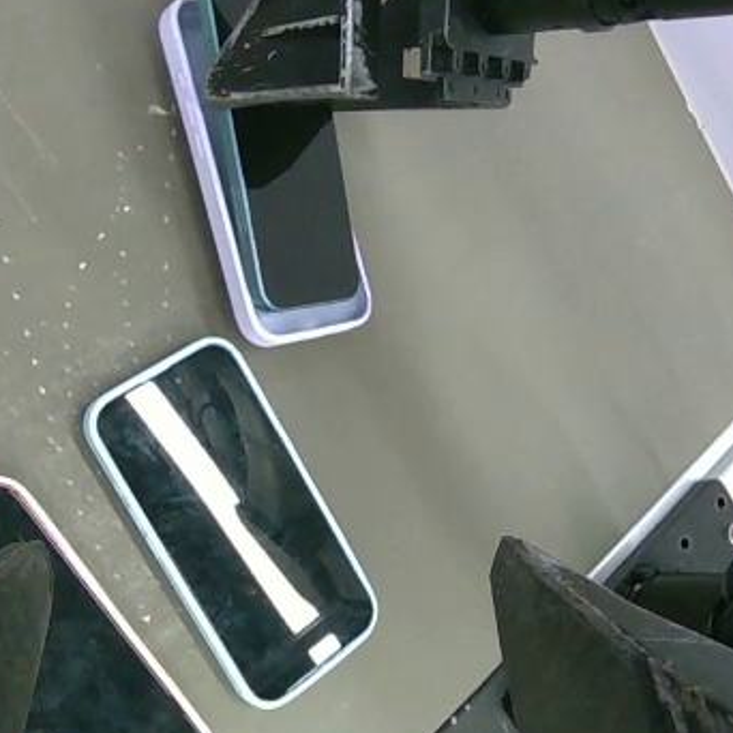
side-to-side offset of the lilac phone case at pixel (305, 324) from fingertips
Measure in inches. right: 0.6 in
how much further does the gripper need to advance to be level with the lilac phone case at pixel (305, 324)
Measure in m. 0.206 m
